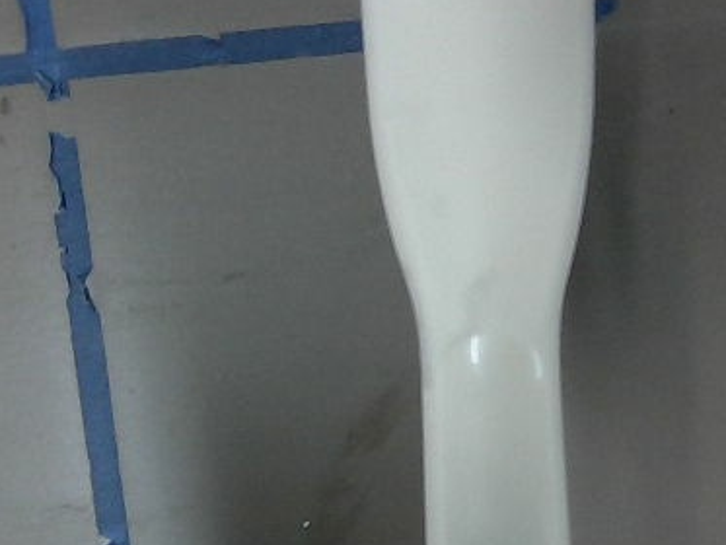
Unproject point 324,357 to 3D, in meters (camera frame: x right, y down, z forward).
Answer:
(-0.013, 0.029, 0.306)

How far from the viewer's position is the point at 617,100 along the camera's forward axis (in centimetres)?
29.7

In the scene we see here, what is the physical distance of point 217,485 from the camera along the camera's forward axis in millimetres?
310

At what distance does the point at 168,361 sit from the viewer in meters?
0.306

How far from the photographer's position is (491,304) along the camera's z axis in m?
0.142

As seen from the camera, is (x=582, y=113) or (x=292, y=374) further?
(x=292, y=374)

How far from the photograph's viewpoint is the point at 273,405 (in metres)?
0.307

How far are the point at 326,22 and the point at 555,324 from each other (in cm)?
18.0

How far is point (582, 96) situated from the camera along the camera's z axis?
14.7 centimetres

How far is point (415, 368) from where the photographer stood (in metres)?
0.306

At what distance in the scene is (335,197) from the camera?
0.989ft

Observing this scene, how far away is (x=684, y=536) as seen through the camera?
0.309 m

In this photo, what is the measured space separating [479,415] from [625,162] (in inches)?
7.23

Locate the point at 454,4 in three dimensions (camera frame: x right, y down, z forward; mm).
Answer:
(14, -42, 143)

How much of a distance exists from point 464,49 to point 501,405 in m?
0.056

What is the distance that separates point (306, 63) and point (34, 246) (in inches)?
4.22

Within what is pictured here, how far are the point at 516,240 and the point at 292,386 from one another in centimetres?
17.6

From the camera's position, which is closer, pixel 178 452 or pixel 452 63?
pixel 452 63

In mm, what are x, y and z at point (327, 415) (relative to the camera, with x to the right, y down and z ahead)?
(-12, 49, 307)

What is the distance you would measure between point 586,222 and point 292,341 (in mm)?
107

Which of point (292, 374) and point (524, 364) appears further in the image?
point (292, 374)
